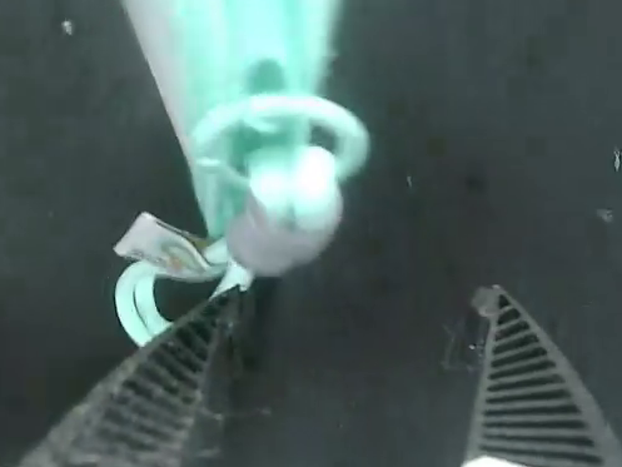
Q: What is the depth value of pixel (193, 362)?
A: 0.105 metres
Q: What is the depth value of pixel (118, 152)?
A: 0.247 metres
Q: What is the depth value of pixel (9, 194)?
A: 0.230 metres
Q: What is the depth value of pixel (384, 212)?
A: 0.273 metres
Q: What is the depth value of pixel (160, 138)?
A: 0.254 metres
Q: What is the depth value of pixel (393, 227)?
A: 0.272 metres
